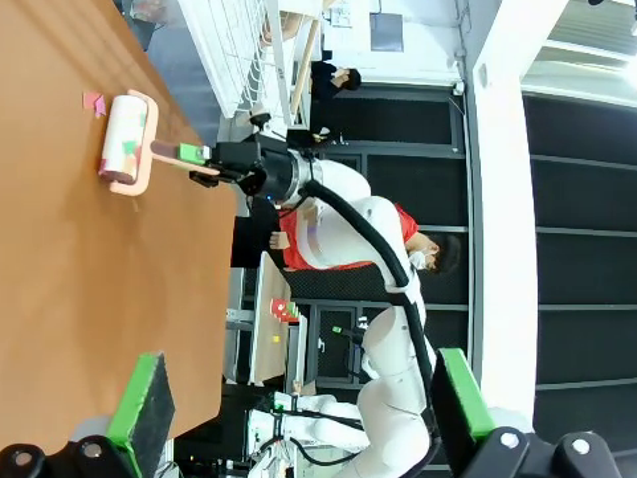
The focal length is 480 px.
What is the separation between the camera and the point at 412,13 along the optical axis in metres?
3.515

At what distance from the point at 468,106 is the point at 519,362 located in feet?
6.497

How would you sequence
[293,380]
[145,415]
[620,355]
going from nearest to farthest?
[145,415]
[293,380]
[620,355]

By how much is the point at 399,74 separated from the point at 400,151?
61.8 centimetres

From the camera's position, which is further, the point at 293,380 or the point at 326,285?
the point at 326,285

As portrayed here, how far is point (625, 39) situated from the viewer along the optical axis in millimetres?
2872

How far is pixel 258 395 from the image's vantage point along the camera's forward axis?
174.0 cm

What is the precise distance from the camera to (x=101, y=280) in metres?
0.547

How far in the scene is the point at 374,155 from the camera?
11.877ft

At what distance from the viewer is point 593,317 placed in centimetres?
309.9

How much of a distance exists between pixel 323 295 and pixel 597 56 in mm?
2825

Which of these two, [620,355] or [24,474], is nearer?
[24,474]

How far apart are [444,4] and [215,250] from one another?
331.9cm

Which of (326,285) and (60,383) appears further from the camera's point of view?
(326,285)

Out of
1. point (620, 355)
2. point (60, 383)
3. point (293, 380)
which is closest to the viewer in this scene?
point (60, 383)

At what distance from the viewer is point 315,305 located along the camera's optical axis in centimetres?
324.6

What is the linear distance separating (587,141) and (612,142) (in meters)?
0.253

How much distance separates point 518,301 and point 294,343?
1.565 meters

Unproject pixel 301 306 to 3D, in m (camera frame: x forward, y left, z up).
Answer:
(3.266, 0.116, -0.463)

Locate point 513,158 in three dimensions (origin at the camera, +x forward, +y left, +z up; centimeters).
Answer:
(332.9, -144.5, 59.0)

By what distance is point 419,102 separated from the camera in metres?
3.702

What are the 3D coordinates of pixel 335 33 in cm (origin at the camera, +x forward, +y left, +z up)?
(330.6, -13.7, 150.3)

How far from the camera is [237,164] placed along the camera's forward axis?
61.1 centimetres
